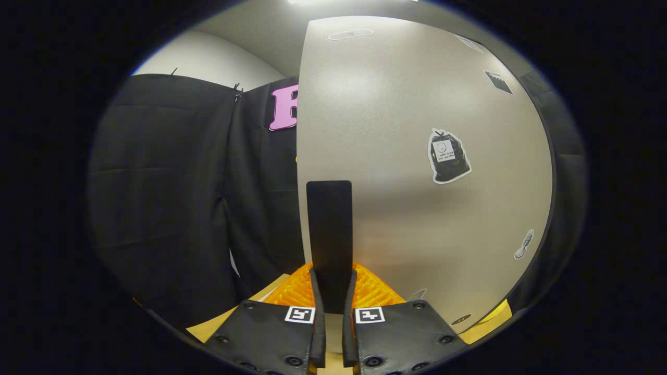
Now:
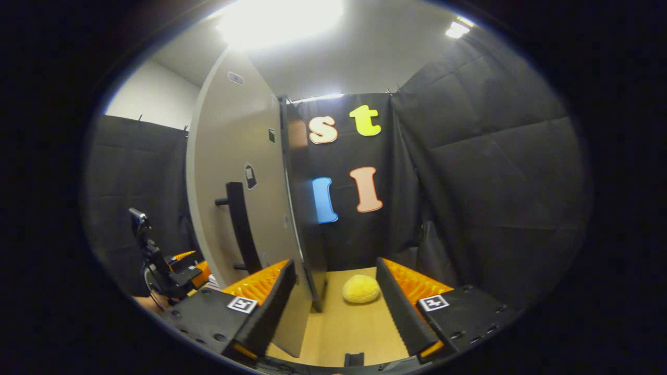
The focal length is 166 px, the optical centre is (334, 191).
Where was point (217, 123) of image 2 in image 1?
moved
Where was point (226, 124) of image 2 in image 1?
moved
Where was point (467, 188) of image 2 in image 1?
out of view
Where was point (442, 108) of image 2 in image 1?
out of view
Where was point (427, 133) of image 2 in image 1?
out of view
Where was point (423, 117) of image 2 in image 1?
out of view
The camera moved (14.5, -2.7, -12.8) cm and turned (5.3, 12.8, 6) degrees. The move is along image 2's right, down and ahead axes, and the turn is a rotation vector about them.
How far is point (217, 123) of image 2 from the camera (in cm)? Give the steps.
In image 1: it moved, so can't triangulate
Depth ≈ 8.7 cm
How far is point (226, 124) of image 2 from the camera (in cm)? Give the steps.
In image 1: it moved, so can't triangulate
Depth ≈ 9.9 cm
